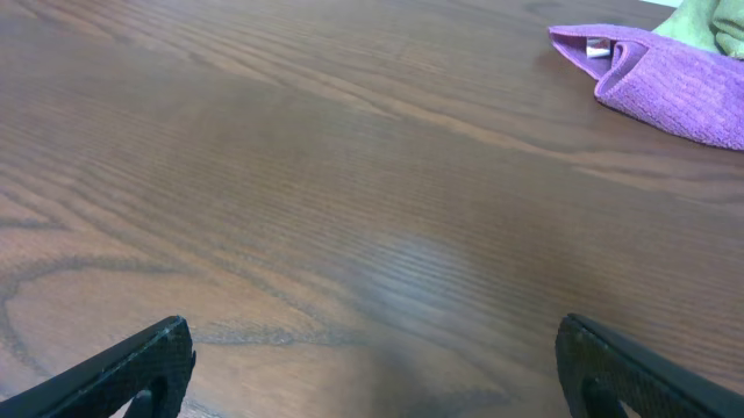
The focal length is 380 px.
You point straight at the cloth near (672, 85) after moving 0.248 m to the right and 0.035 m up.
From the viewpoint of this photo, the small white tag near (598, 44) is 0.358 m away.
Aligning the TCP with the small white tag near (598, 44) requires a shift to the right.
For the arm to point straight at the small white tag near (598, 44), its up/down shift in the gripper's own frame is 0.065 m up.
Measured along the approach axis, the fingertips are short of the cloth near (672, 85) by 0.250 m.
